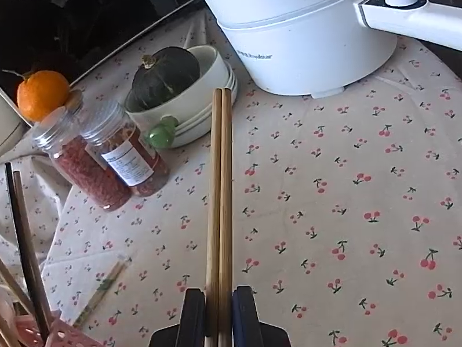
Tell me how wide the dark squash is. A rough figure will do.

4 inches

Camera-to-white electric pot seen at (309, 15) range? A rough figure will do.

13 inches

